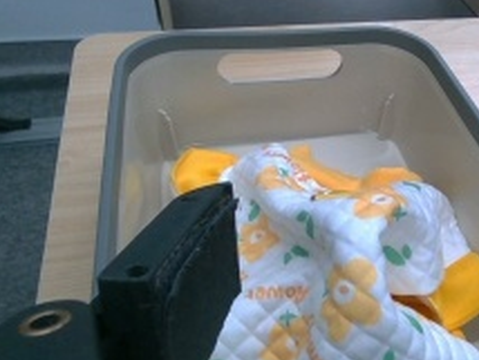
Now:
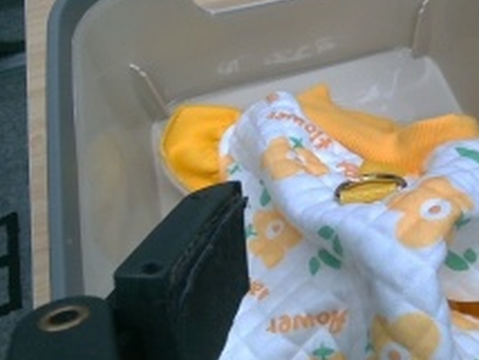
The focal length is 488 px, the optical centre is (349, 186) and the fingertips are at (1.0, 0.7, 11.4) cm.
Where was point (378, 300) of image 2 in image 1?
[336, 254]
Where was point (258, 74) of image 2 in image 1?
[256, 137]
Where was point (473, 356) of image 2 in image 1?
[402, 311]
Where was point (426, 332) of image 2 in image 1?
[368, 272]
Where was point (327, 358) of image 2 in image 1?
[290, 322]
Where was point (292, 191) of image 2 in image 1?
[278, 196]
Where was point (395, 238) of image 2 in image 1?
[351, 213]
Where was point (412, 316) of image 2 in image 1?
[359, 261]
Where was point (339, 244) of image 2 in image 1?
[311, 224]
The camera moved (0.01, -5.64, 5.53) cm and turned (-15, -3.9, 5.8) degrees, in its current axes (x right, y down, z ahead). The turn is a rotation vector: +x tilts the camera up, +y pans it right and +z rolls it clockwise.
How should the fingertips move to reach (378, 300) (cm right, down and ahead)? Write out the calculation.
In image 1: (336, 254)
Lens distortion: small
Corrected for the turn = (336, 254) rotated by (15, 3.9, -5.8) degrees = (370, 125)
Disparity in y = 125 - 300 = -175 px
Pixels from centre = 125 - 186 = -61 px
Depth = (focal length × move down - pixels from centre × move ahead) / disparity = (488 × (-5.64) - (-61) × 5.53) / (-175) = (-2752.32 - (-337.33)) / (-175) = -2414.99 / (-175) = 13.8 cm
Right of the camera = (x - centre x) × depth / focal length = (378 - 349) × 13.8 / 488 = 0.8 cm
Down from the camera = (y - centre y) × depth / focal length = (300 - 186) × 13.8 / 488 = 3.2 cm
Offset = (right, down, depth) - fingertips = (0.8, 3.2, 13.8) - (1.0, 0.7, 11.4) = (-0.2, 2.5, 2.4) cm
Between the fingers? no
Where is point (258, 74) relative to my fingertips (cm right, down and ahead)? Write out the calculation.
In image 1: (256, 137)
Lens distortion: small
Corrected for the turn = (256, 137) rotated by (15, 3.9, -5.8) degrees = (274, 12)
Disparity in y = 12 - 74 = -62 px
Pixels from centre = 12 - 186 = -174 px
Depth = (focal length × move down - pixels from centre × move ahead) / disparity = (488 × (-5.64) - (-174) × 5.53) / (-62) = (-2752.32 - (-962.22)) / (-62) = -1790.1 / (-62) = 28.9 cm
Right of the camera = (x - centre x) × depth / focal length = (258 - 349) × 28.9 / 488 = -5.4 cm
Down from the camera = (y - centre y) × depth / focal length = (74 - 186) × 28.9 / 488 = -6.6 cm
Offset = (right, down, depth) - fingertips = (-5.4, -6.6, 28.9) - (1.0, 0.7, 11.4) = (-6.4, -7.3, 17.5) cm
Between the fingers? no
